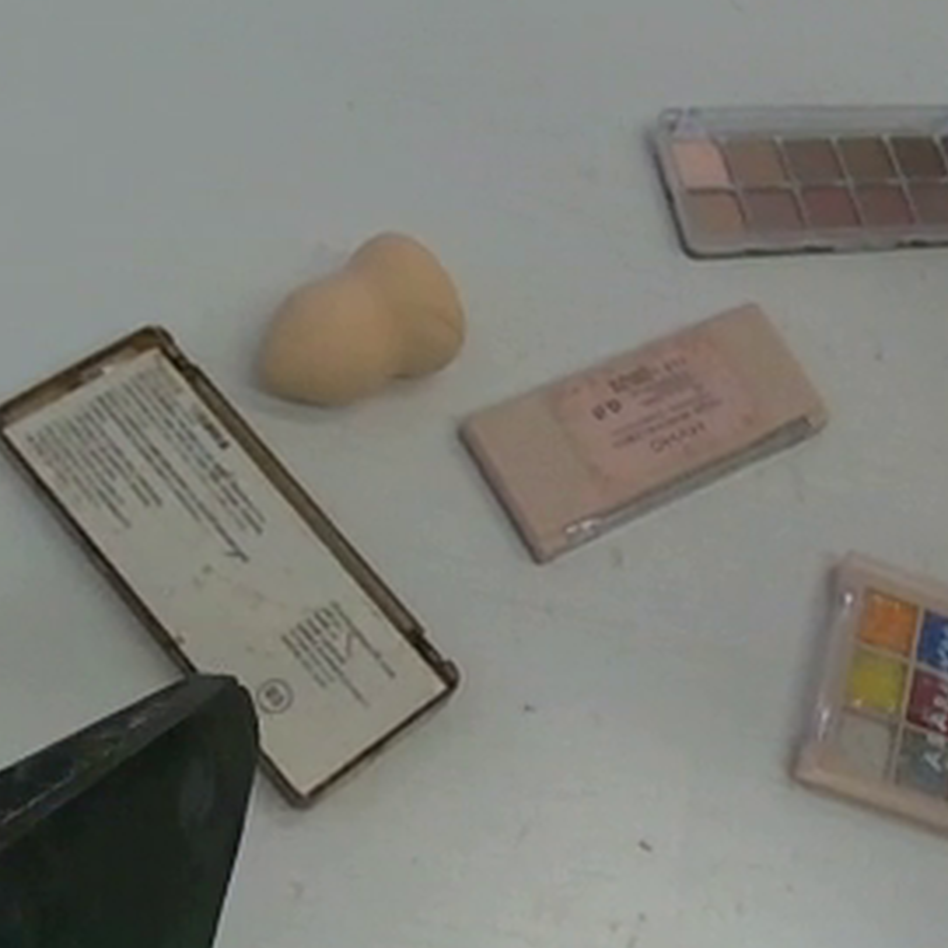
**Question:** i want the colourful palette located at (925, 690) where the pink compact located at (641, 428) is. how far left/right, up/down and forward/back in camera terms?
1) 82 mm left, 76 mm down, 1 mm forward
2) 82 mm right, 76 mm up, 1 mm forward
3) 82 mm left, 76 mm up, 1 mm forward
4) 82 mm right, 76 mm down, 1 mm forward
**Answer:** 3) 82 mm left, 76 mm up, 1 mm forward

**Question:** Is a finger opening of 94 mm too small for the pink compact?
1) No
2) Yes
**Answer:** 1) No

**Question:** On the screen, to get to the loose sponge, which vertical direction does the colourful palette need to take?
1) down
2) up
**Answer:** 2) up

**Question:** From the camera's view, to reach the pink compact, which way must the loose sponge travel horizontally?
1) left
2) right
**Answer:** 2) right

